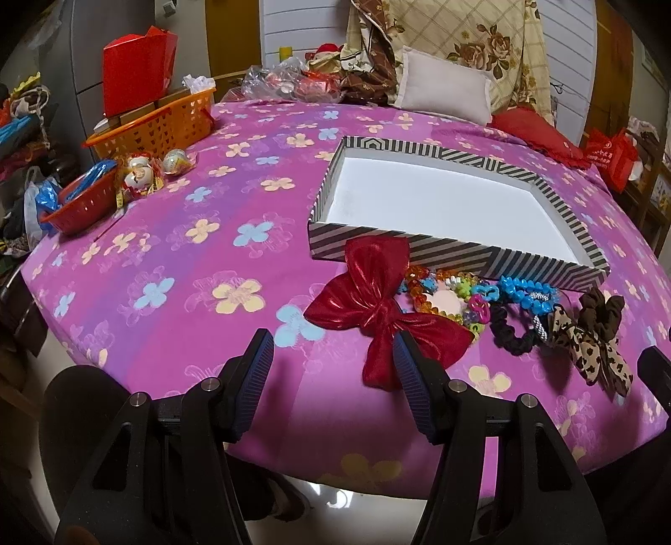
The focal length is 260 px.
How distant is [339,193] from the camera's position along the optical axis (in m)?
0.286

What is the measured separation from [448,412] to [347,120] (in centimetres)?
62.5

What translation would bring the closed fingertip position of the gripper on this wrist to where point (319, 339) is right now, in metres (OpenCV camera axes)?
(-0.008, 0.008, 0.035)

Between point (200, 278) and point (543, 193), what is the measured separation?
1.549 feet

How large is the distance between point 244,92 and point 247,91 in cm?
1.1

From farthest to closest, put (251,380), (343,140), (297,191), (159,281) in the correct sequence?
(343,140)
(297,191)
(159,281)
(251,380)

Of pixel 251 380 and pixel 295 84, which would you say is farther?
pixel 295 84

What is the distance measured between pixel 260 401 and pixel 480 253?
7.33 inches

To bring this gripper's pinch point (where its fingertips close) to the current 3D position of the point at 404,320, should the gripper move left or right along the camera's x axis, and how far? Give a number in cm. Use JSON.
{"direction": "right", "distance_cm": 4.4}

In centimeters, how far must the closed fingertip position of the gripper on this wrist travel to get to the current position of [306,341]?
3.9

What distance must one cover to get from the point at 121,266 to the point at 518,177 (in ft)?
1.848

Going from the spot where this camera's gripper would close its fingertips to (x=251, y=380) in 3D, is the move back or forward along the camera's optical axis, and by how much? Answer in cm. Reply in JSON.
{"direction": "back", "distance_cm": 4.1}

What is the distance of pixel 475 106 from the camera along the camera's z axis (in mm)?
747

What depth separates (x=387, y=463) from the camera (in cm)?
11.1

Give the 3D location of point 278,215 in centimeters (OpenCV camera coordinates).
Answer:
(-5.6, -6.2, 26.2)

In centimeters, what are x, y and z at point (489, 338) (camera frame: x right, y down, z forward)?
(11.6, 4.7, 16.1)

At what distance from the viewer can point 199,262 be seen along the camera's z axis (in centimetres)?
21.6

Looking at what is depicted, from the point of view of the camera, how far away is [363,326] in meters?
0.159

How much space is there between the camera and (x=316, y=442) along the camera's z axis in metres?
0.121

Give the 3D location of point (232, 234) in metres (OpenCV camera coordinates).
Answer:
(-0.098, -0.039, 0.241)

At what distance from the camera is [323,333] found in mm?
169

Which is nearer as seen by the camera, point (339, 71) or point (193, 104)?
point (193, 104)

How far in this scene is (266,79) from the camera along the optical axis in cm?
80.4

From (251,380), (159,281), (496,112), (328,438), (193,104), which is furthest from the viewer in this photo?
(496,112)

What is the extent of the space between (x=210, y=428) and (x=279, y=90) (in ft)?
3.551

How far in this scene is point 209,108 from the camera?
46.8 cm

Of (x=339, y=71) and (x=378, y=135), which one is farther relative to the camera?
(x=339, y=71)
